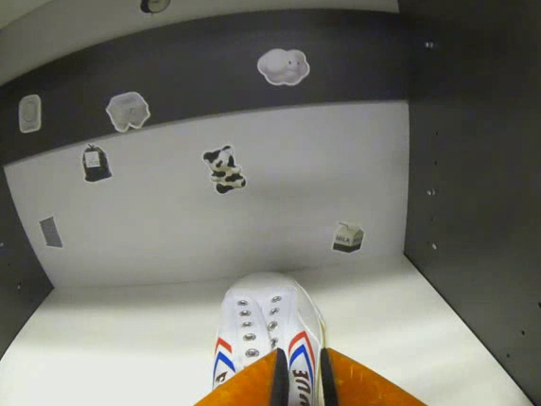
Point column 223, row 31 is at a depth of 25 centimeters.
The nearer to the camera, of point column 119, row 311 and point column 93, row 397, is point column 93, row 397.
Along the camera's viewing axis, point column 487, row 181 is 17 centimeters out.
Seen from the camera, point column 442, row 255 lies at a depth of 25 centimeters.
